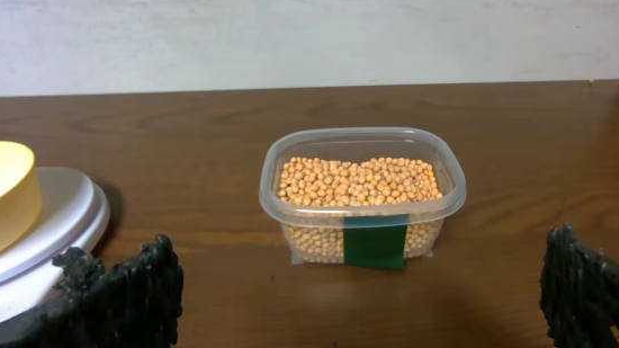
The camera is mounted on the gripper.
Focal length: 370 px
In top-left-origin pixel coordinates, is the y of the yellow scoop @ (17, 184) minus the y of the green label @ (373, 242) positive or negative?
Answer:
Negative
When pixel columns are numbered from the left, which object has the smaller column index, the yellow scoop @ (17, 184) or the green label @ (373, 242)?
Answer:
The yellow scoop
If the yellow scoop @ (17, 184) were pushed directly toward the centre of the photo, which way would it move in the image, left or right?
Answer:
Right
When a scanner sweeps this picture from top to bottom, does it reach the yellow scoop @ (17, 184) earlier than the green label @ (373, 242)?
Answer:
Yes
